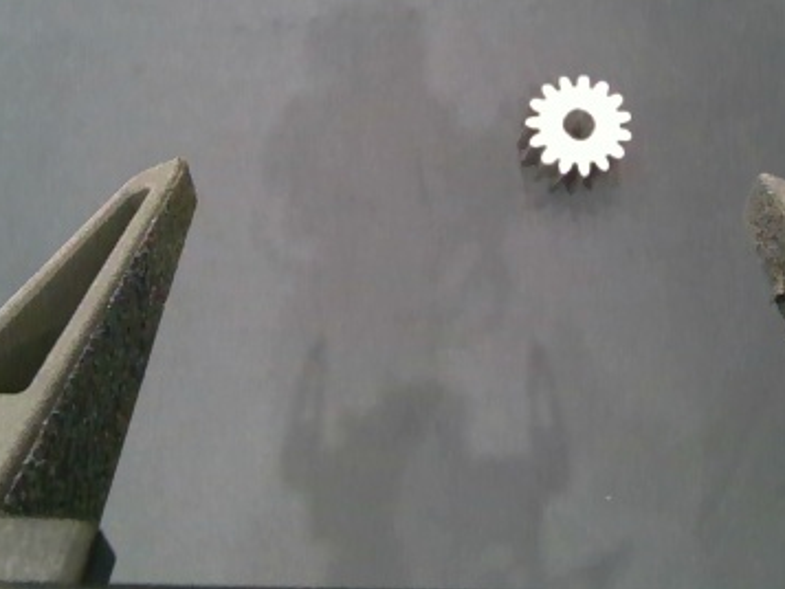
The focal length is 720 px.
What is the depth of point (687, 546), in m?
0.332
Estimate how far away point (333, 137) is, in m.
0.373
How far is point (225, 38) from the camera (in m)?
0.384
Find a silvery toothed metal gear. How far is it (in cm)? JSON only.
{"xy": [575, 137], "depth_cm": 35.8}
